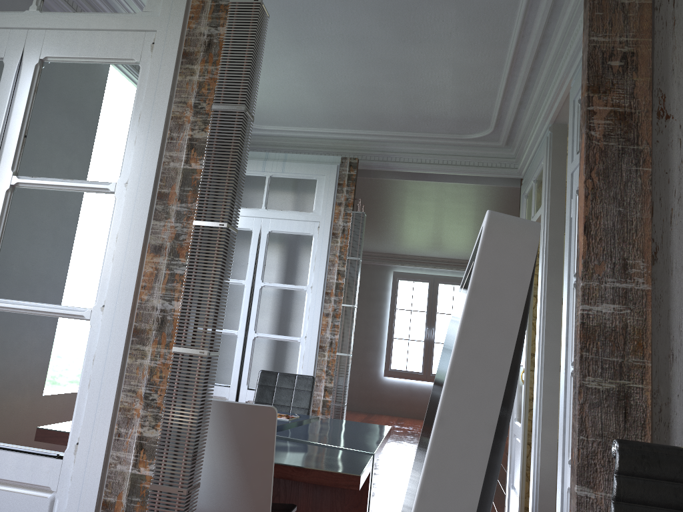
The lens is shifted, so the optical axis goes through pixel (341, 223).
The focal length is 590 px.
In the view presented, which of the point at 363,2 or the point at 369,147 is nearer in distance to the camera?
the point at 363,2

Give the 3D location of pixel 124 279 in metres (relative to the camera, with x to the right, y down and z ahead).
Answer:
(-0.71, 0.18, 1.92)

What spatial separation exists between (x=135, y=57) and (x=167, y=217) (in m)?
0.62

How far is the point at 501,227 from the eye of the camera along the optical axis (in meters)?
0.24

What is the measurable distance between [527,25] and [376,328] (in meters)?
8.64

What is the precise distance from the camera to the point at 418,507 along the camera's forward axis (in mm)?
224

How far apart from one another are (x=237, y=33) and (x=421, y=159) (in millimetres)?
3527

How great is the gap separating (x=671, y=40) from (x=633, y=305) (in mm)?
807

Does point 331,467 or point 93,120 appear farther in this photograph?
point 331,467

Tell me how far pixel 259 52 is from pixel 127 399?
123 centimetres

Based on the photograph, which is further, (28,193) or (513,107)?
(513,107)

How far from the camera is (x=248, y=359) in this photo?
4952mm

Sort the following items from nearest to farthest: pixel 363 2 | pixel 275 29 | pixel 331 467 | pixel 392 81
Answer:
pixel 331 467 → pixel 363 2 → pixel 275 29 → pixel 392 81

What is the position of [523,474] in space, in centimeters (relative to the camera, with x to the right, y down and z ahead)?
(129, 178, 418)

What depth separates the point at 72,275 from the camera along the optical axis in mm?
1979

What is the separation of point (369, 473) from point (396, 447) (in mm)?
4959

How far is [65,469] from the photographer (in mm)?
1822

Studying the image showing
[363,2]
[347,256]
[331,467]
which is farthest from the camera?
[347,256]

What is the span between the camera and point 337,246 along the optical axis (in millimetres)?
5039

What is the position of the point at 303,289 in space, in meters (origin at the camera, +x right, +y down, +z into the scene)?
(-0.32, 0.56, 5.01)

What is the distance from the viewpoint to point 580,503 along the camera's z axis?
1487 mm

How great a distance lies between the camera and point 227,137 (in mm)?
1933

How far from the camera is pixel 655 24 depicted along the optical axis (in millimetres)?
1768
